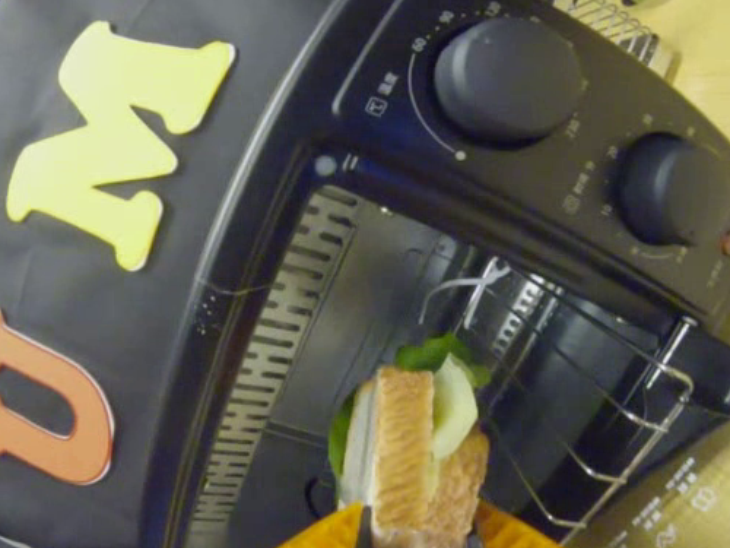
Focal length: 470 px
<question>Depth comparison between the surface at (x=95, y=202) and the black toaster oven located at (x=538, y=212): which is farther? Answer in a sentence.</question>
<answer>Of the surface at (x=95, y=202) and the black toaster oven located at (x=538, y=212), the one sitting further away is the surface at (x=95, y=202).</answer>
<question>Guess how far the surface at (x=35, y=455) is from the lens. Answer in a sentence.</question>
<answer>Looking through the camera, the surface at (x=35, y=455) is about 22.4 inches away.</answer>
<question>What is the depth value of the surface at (x=406, y=81)? Answer in a sentence.</question>
<answer>Along the camera's viewing axis, the surface at (x=406, y=81) is 4.2 inches out.</answer>
<question>Tell me the distance from the viewpoint to the surface at (x=262, y=227). Answer in a sentence.</question>
<answer>In camera coordinates, the surface at (x=262, y=227) has a depth of 4.8 inches.</answer>
<question>How far away does the surface at (x=270, y=171) sit from the point where this was shot? Answer in a sentence.</question>
<answer>From the lens, the surface at (x=270, y=171) is about 4.6 inches away.</answer>
<question>hey which is further back, the surface at (x=184, y=142) or the surface at (x=279, y=126)
Answer in a sentence.</question>
<answer>As for the surface at (x=184, y=142) and the surface at (x=279, y=126), the farther away is the surface at (x=184, y=142).</answer>
